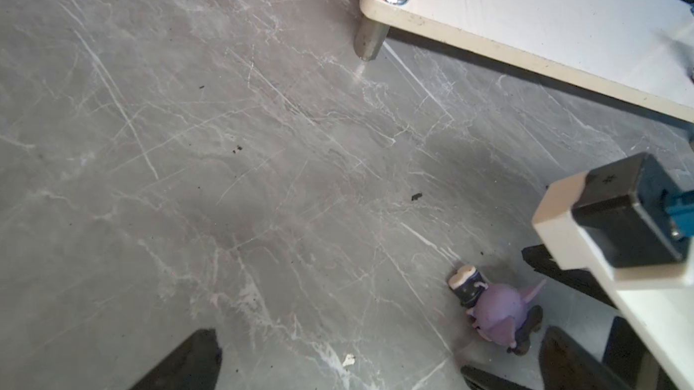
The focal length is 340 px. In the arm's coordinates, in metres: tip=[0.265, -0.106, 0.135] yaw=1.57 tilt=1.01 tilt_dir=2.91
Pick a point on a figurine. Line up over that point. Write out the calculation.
Figurine: pixel (505, 322)
Going straight down, the gripper lands at: (300, 353)
Gap right in the image ≈ 0.122 m
Gap up in the image ≈ 0.014 m
Image right, in the arm's axes = (cos(yaw), sin(yaw)) = (cos(1.57), sin(1.57)) = (0.001, 1.000)
Image up, in the arm's axes = (-sin(yaw), cos(yaw)) = (-1.000, 0.001)
Move = gap right × image right + gap up × image up = 0.122 × (0.001, 1.000) + 0.014 × (-1.000, 0.001) = (-0.014, 0.122) m
New position = tip + move = (0.265, -0.106) + (-0.014, 0.122) = (0.251, 0.016) m
Length of the move = √((-0.014)² + 0.122²) = 0.123 m
Lined up before the move (within 0.02 m)? 0.123 ≥ 0.02, so no
